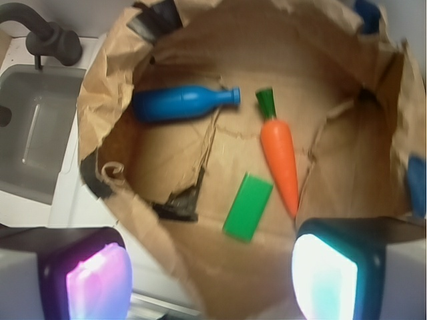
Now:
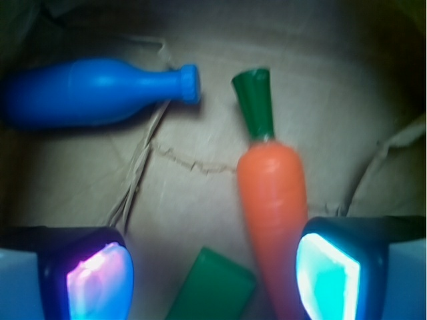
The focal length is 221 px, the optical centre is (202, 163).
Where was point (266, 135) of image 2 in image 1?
[273, 117]
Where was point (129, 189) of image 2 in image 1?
[207, 147]
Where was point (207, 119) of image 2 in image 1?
[242, 112]
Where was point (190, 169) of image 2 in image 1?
[235, 137]
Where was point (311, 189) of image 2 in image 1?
[295, 141]
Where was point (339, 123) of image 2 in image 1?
[306, 110]
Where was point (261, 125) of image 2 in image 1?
[270, 112]
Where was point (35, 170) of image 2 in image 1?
[148, 144]
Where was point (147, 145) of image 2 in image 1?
[214, 126]
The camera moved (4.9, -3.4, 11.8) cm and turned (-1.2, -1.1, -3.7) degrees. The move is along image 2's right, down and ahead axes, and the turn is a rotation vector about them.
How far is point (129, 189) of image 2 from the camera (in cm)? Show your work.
In image 1: (207, 147)
Lens distortion: small
Without the rotation = (207, 147) rotated by (1.2, 1.1, 3.7) degrees = (212, 143)
Shift in x = 212 - 129 = 83 px
Pixels from centre = 212 - 202 = 10 px
Depth = (focal length * move right - pixels from centre * move ahead) / shift = (221 * 4.9 - 10 * 11.8) / 83 = (1082.9 - 118) / 83 = 964.9 / 83 = 11.6 cm
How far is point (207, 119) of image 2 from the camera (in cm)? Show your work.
In image 1: (242, 112)
Lens distortion: small
Without the rotation = (242, 112) rotated by (1.2, 1.1, 3.7) degrees = (250, 110)
Shift in x = 250 - 207 = 43 px
Pixels from centre = 250 - 202 = 48 px
Depth = (focal length * move right - pixels from centre * move ahead) / shift = (221 * 4.9 - 48 * 11.8) / 43 = (1082.9 - 566.4) / 43 = 516.5 / 43 = 12.0 cm
